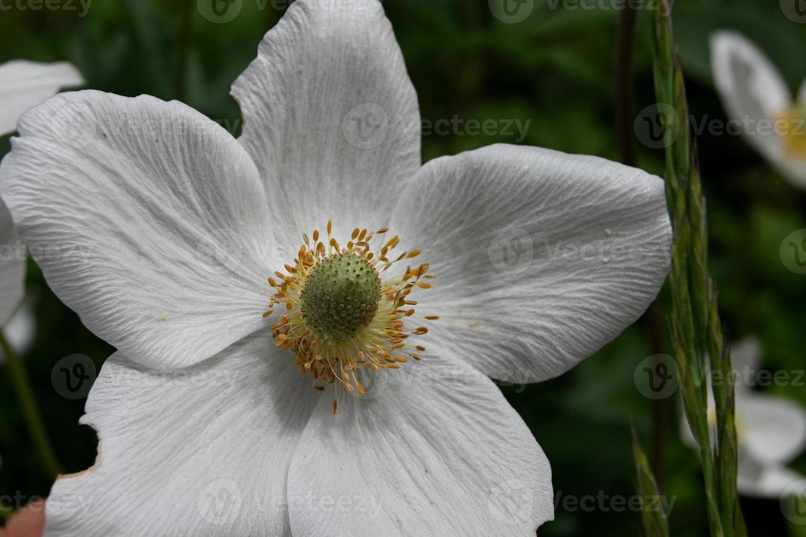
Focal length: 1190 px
I need the width of the white petal at [535, 253]. Report lengths in centimeters. A rough figure will do. I'd put it at 2 cm.
